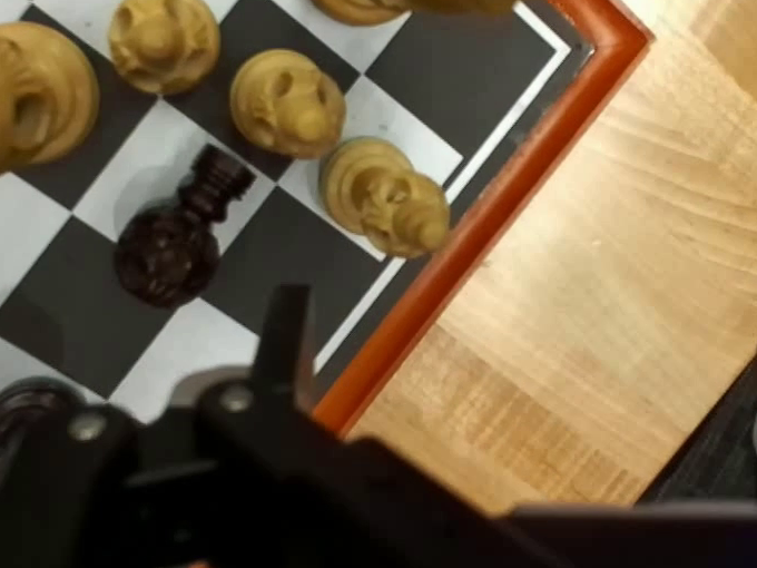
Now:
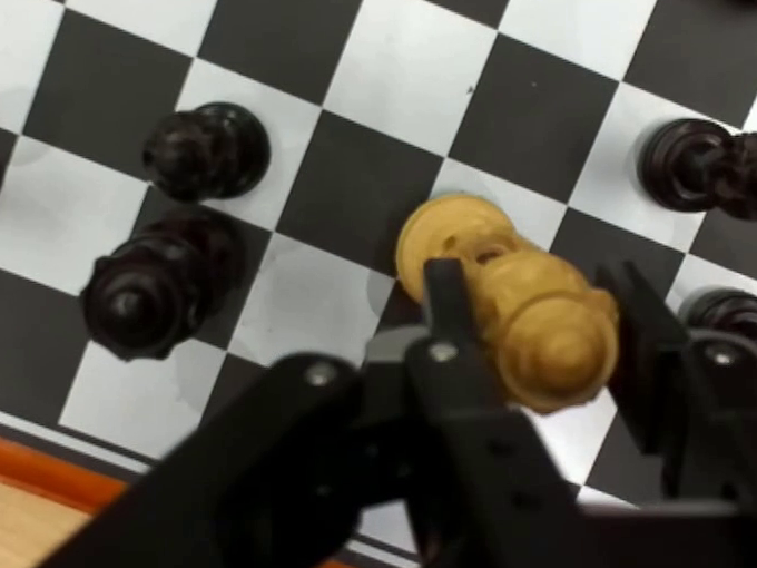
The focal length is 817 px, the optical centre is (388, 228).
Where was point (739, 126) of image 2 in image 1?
[105, 397]
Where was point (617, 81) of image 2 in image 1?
out of view
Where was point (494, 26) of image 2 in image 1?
out of view
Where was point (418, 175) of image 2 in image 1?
out of view
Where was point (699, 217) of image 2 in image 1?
hidden
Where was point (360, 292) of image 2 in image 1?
out of view
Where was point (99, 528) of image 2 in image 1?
on the gripper
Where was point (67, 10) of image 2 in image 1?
out of view
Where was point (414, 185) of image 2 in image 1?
out of view
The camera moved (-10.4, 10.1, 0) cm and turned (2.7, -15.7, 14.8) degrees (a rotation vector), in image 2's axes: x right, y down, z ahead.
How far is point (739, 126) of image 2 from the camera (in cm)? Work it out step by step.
In image 1: (105, 397)
Lens distortion: small
Without the rotation = (105, 397) rotated by (-2.7, 15.7, -14.8) degrees = (390, 465)
Parallax in x = 390 - 739 = -349 px
Pixels from centre = 390 - 388 = 2 px
Depth = (focal length × move right - pixels from centre × move ahead) / parallax = (817 × (-10.4) - 2 × 0) / (-349) = (-8496.8 - 0) / (-349) = -8496.8 / (-349) = 24.3 cm
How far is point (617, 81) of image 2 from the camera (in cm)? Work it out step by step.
In image 1: out of view, so can't triangulate
Depth ≈ 24.2 cm
